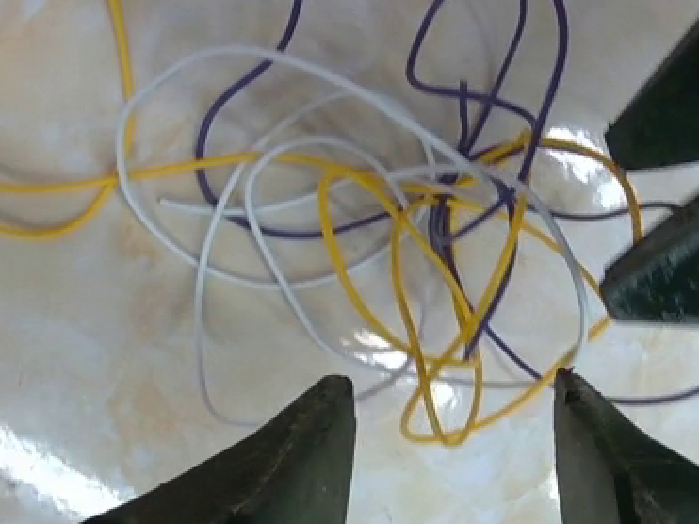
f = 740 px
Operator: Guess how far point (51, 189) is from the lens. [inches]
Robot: 7.5 inches
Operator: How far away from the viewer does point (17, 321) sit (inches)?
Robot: 7.7 inches
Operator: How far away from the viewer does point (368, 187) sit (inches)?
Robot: 8.0 inches
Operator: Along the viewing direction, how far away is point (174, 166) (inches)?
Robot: 7.6 inches
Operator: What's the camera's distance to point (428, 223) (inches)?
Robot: 8.2 inches
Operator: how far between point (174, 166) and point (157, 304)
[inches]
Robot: 1.4 inches
